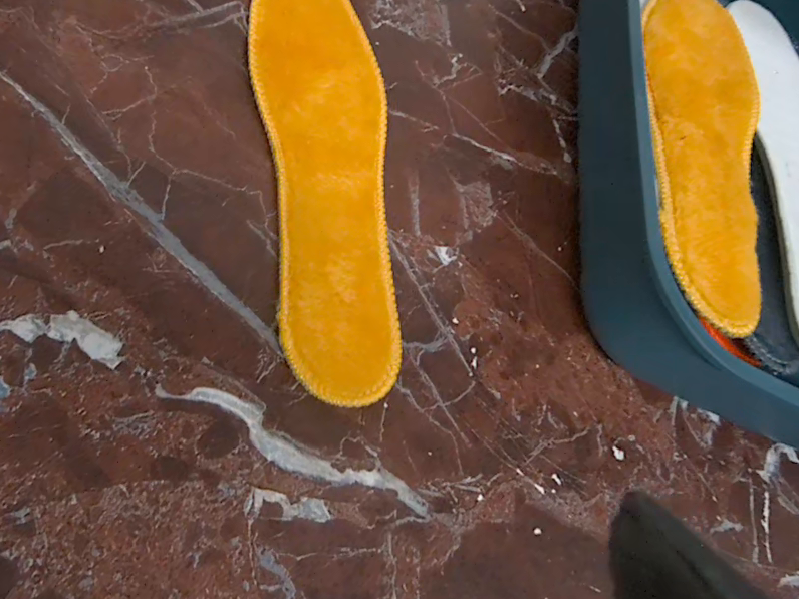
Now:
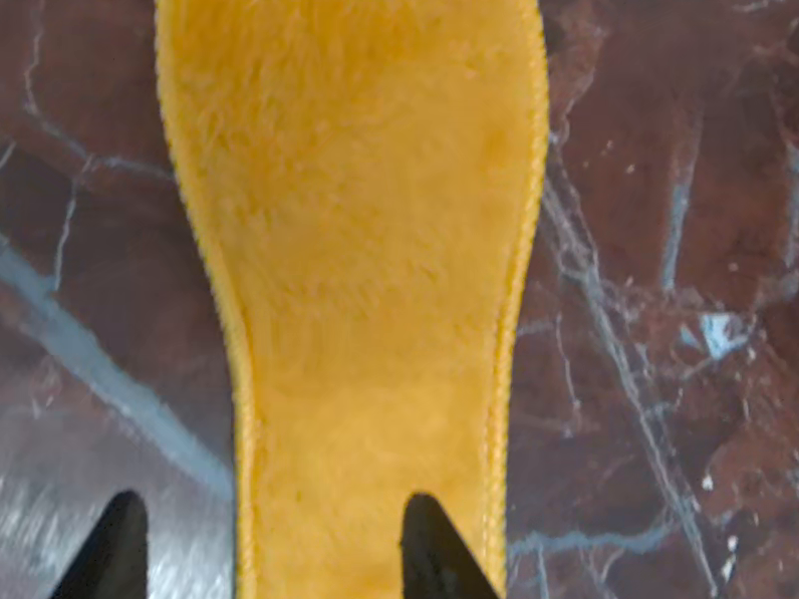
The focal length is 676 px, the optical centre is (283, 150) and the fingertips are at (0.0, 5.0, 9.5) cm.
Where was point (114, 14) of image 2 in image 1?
[182, 117]
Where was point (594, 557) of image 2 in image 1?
[411, 353]
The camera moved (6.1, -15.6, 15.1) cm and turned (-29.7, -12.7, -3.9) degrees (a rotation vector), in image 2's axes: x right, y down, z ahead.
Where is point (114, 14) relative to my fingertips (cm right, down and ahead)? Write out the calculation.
Same point in image 1: (182, 117)
Lens distortion: small
Corrected for the turn = (182, 117) rotated by (29.7, 12.7, 3.9) degrees = (348, -283)
Parallax in y = -283 − 14 = -297 px
Pixels from centre = -283 − 150 = -433 px
Depth = (focal length × move down − pixels from centre × move ahead) ÷ parallax = (676 × (-15.6) − (-433) × 15.1) ÷ (-297) = (-10545.6 − (-6538.3)) ÷ (-297) = -4007.3 ÷ (-297) = 13.5 cm
Right of the camera ≈ -3.3 cm
Down from the camera ≈ -2.5 cm
From the fingertips = (right, down, depth) − fingertips = (-3.3, -2.5, 13.5) − (0.0, 5.0, 9.5) = (-3.3, -7.5, 4.0) cm
If I closed now, would that point be between the fingertips? no
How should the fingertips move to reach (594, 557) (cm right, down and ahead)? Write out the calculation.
Same point in image 1: (411, 353)
Lens distortion: small
Corrected for the turn = (411, 353) rotated by (29.7, 12.7, 3.9) degrees = (571, 9)
Parallax in y = 9 − 557 = -548 px
Pixels from centre = 9 − 150 = -141 px
Depth = (focal length × move down − pixels from centre × move ahead) ÷ parallax = (676 × (-15.6) − (-141) × 15.1) ÷ (-548) = (-10545.6 − (-2129.1)) ÷ (-548) = -8416.5 ÷ (-548) = 15.4 cm
Right of the camera ≈ 7.1 cm
Down from the camera ≈ 8.7 cm
From the fingertips = (right, down, depth) − fingertips = (7.1, 8.7, 15.4) − (0.0, 5.0, 9.5) = (7.1, 3.7, 5.9) cm
If I closed now, would that point be between the fingertips? no
